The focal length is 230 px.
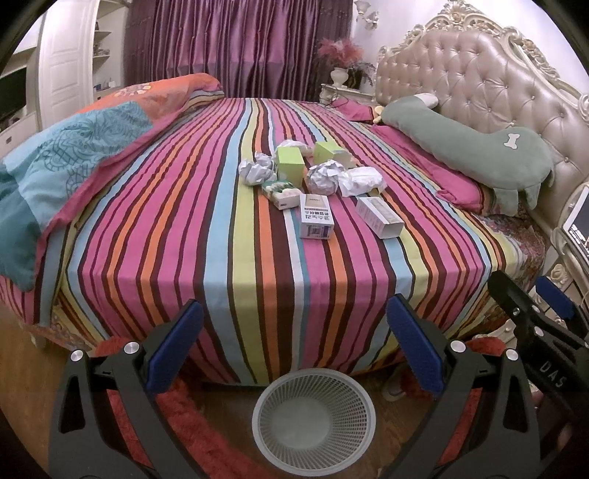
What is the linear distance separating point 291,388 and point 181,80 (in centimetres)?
125.2

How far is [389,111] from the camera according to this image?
897mm

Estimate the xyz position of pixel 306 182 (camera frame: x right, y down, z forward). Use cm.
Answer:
(2.6, -12.0, 46.6)

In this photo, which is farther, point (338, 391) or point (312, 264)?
point (338, 391)

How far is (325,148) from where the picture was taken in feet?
1.604

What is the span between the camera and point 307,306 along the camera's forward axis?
0.296 meters

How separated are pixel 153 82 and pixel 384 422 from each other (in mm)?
1714

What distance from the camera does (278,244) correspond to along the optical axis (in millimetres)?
322

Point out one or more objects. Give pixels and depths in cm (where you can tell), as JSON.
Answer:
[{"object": "open white carton", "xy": [380, 218], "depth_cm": 34.2}, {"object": "striped bed", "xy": [235, 258], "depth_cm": 30.0}, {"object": "white printed box", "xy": [315, 216], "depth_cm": 32.7}, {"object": "green plush pillow", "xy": [471, 151], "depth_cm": 47.1}, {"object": "white mesh waste basket", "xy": [313, 416]}, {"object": "folded quilt", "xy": [66, 158]}]

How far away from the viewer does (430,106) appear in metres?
0.854

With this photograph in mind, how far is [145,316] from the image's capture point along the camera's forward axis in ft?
0.894

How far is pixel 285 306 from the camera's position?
0.291 metres

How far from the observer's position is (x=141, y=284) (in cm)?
25.5

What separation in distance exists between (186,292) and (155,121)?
0.674 meters

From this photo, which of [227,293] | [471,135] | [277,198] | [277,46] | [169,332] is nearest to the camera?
[169,332]

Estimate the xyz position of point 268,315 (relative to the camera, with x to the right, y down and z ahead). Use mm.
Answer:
(-35, 104, 296)

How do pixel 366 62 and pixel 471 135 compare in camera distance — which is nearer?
pixel 471 135

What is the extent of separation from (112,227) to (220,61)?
9.371ft
